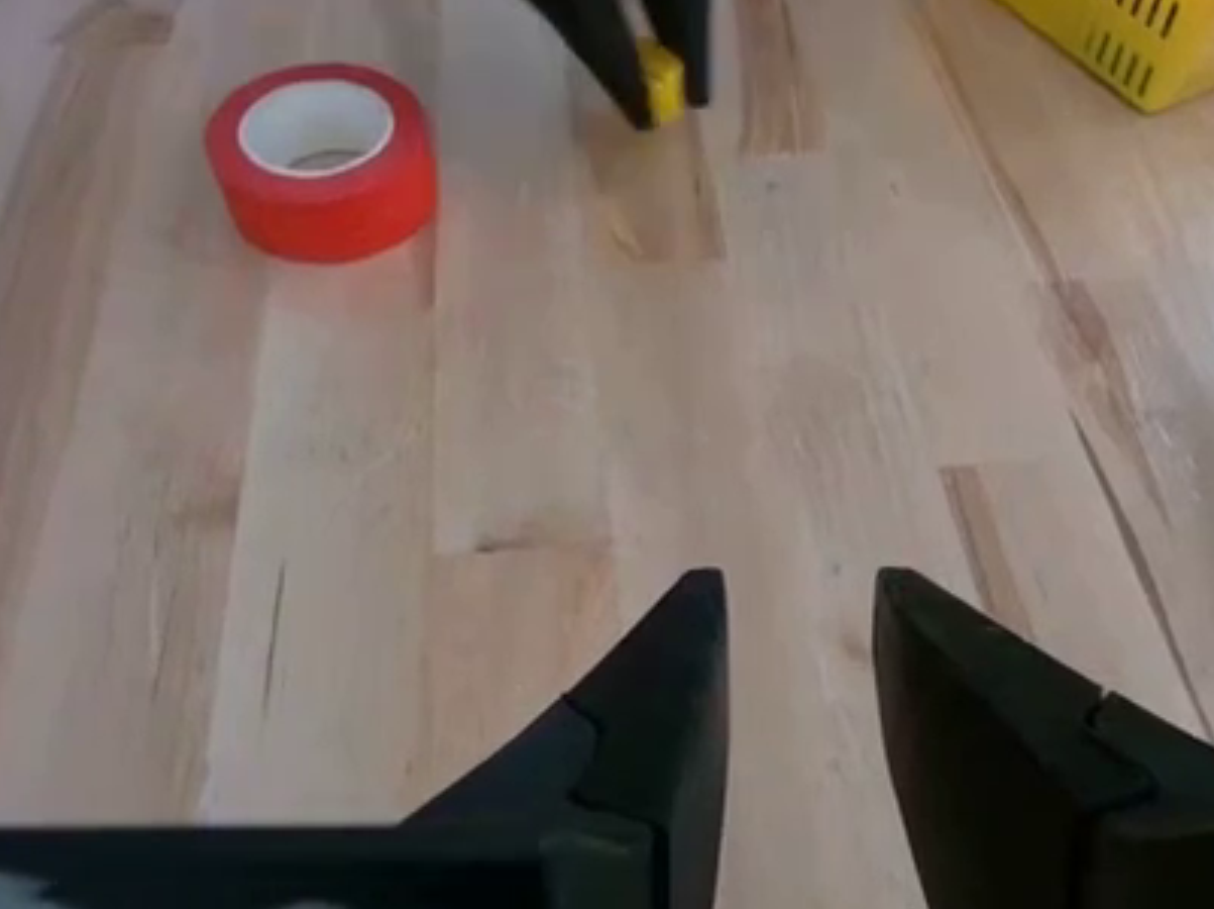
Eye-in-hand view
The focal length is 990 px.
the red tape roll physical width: 0.06 m
